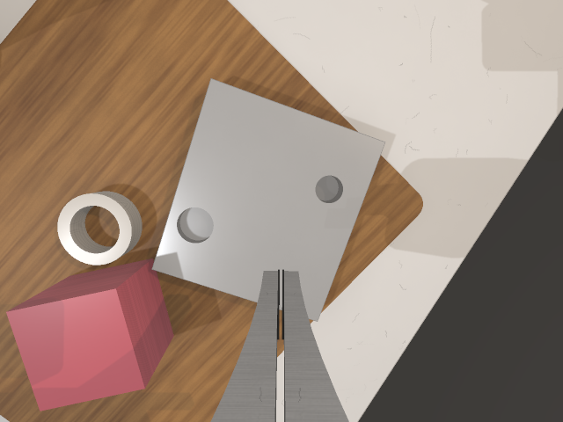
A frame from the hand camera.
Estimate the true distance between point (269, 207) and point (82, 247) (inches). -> 5.0
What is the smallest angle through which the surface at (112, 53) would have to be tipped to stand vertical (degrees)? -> 90
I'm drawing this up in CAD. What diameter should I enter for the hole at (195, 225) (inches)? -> 0.9
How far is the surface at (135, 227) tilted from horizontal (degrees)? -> 90
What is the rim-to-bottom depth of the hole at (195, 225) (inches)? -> 0.3
